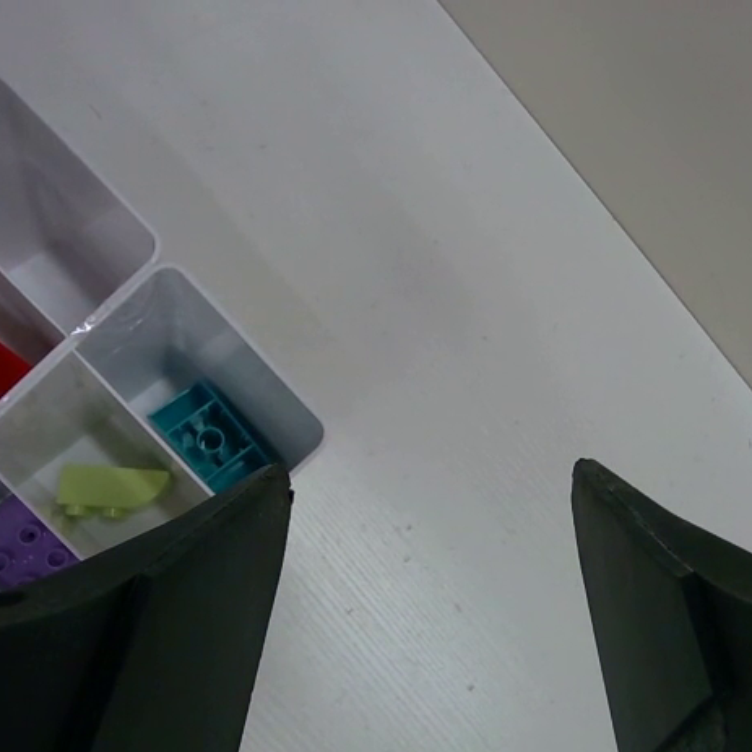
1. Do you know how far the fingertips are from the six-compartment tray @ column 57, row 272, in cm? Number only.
31.0
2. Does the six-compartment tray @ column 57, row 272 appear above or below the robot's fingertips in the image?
above
